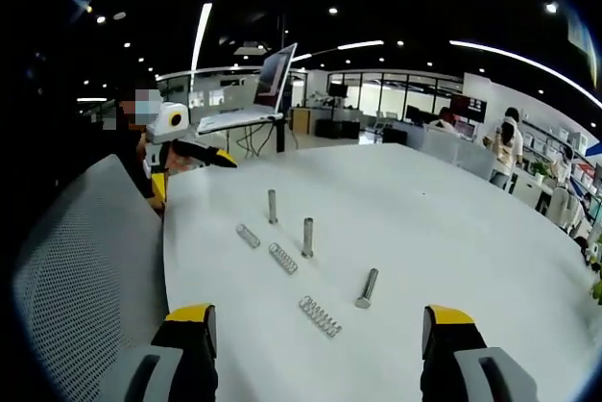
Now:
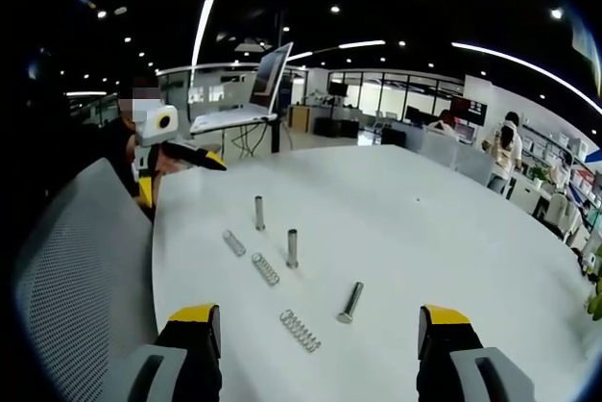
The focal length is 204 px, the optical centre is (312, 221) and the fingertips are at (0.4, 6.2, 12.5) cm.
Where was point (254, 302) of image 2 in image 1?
[272, 291]
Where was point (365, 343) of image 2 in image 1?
[383, 329]
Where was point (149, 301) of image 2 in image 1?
[162, 296]
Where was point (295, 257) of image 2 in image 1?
[310, 246]
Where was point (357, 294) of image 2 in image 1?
[372, 280]
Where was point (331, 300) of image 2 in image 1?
[348, 286]
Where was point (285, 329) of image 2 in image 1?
[305, 315]
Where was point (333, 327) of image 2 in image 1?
[352, 312]
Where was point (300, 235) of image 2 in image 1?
[313, 226]
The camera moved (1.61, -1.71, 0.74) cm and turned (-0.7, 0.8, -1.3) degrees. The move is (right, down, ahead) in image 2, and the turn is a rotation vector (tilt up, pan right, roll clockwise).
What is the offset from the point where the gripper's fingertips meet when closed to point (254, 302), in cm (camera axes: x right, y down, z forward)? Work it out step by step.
Same point in image 1: (272, 291)
Lens distortion: too large to triangulate
Depth: about 22.1 cm
Right of the camera: about -6.8 cm
Down from the camera: about 9.5 cm
From the fingertips = (right, down, depth) - fingertips = (-6.8, 9.5, 22.1) - (0.4, 6.2, 12.5) = (-7.2, 3.3, 9.6) cm
Between the fingers? no
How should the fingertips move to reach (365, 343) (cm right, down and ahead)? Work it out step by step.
Same point in image 1: (383, 329)
Lens distortion: too large to triangulate
Depth: about 18.5 cm
Right of the camera: about 5.7 cm
Down from the camera: about 13.0 cm
From the fingertips = (right, down, depth) - fingertips = (5.7, 13.0, 18.5) - (0.4, 6.2, 12.5) = (5.3, 6.8, 6.0) cm
Between the fingers? no
